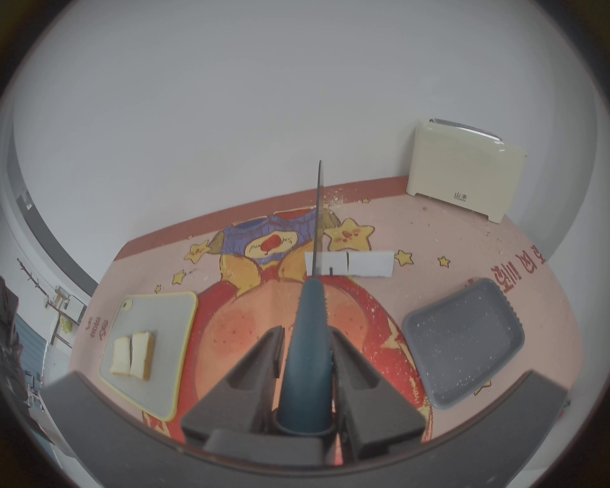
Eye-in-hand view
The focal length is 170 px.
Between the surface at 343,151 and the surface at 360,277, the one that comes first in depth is the surface at 360,277.
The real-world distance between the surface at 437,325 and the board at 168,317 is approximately 37 centimetres.
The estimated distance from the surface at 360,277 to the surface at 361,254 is 3 centimetres.
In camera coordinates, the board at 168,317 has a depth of 21 centimetres.
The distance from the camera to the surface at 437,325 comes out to 14 centimetres.
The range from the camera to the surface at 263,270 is 25 centimetres.
